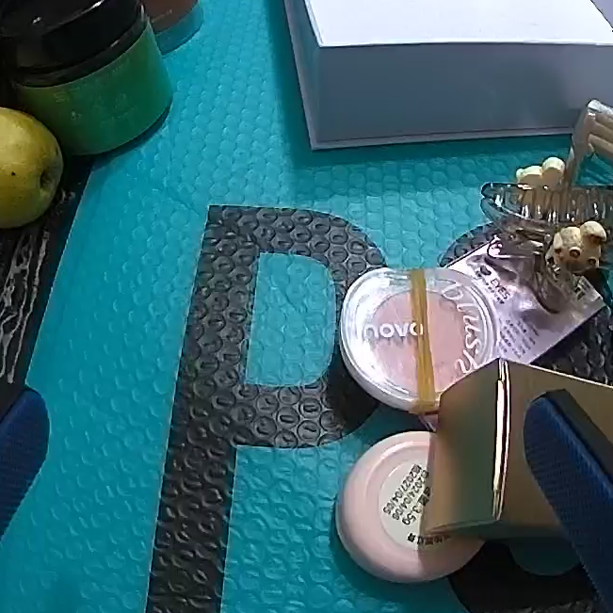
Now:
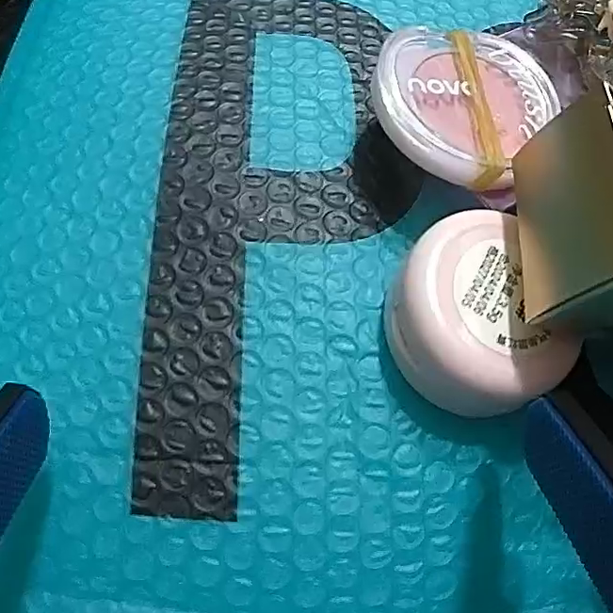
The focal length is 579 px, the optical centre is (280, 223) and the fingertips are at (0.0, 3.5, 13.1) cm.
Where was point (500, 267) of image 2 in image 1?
[420, 482]
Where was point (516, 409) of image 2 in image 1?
[426, 582]
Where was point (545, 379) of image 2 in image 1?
[447, 566]
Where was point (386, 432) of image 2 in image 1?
[328, 590]
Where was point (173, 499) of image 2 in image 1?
out of view
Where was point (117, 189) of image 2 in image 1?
[144, 398]
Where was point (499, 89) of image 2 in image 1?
[446, 324]
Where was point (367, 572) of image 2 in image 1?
out of view
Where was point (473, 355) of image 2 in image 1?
[387, 548]
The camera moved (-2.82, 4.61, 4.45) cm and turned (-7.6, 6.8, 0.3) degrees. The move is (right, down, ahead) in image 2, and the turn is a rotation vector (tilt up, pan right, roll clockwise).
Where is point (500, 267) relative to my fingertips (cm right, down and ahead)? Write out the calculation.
Match in image 1: (420, 482)
Lens distortion: large, but it mostly cancels out here
With the camera's turn undone = (420, 482) rotated by (7.6, -6.8, -0.3) degrees = (345, 390)
Disparity in x = 345 - 500 = -155 px
Pixels from centre = 345 - 280 = 65 px
Depth = (focal length × move right - pixels from centre × move ahead) / disparity = (579 × (-2.82) - 65 × 4.45) / (-155) = (-1632.78 - 289.25) / (-155) = -1922.03 / (-155) = 12.4 cm
Right of the camera ≈ 5.0 cm
Down from the camera ≈ 1.0 cm
Offset = (right, down, depth) - fingertips = (5.0, 1.0, 12.4) - (0.0, 3.5, 13.1) = (5.0, -2.5, -0.7) cm
Is that point where the fingertips would close? no
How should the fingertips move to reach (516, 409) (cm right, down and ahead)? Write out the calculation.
Match in image 1: (426, 582)
Lens distortion: large, but it mostly cancels out here
With the camera's turn undone = (426, 582) rotated by (7.6, -6.8, -0.3) degrees = (349, 476)
Disparity in x = 349 - 516 = -167 px
Pixels from centre = 349 - 280 = 69 px
Depth = (focal length × move right - pixels from centre × move ahead) / disparity = (579 × (-2.82) - 69 × 4.45) / (-167) = (-1632.78 - 307.05) / (-167) = -1939.83 / (-167) = 11.6 cm
Right of the camera ≈ 5.2 cm
Down from the camera ≈ 4.1 cm
Offset = (right, down, depth) - fingertips = (5.2, 4.1, 11.6) - (0.0, 3.5, 13.1) = (5.2, 0.6, -1.5) cm
Is that point where the fingertips would close? no
